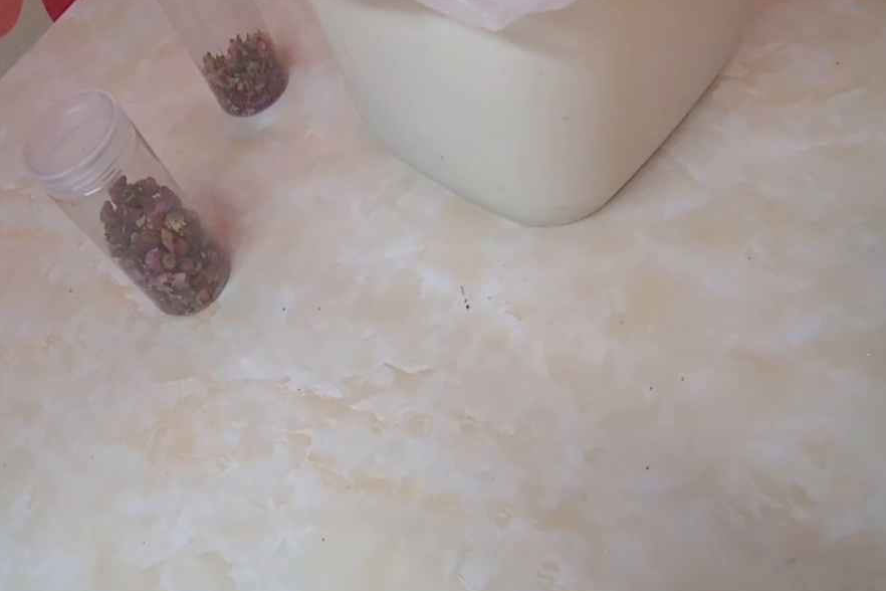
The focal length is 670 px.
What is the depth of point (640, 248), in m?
0.341
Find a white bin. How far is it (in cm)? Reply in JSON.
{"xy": [529, 115], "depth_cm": 28.9}
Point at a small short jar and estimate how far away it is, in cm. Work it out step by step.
Pixel: (94, 165)
Edges: (91, 238), (169, 173)
Apparent span = sqrt((169 - 91)**2 + (238 - 173)**2) = 102 px
True span ~ 5.2 cm
Distance = focal length * true span / apparent span = 670 * 5.2 / 102 = 34.2 cm
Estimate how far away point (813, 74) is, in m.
0.355
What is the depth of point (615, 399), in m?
0.310
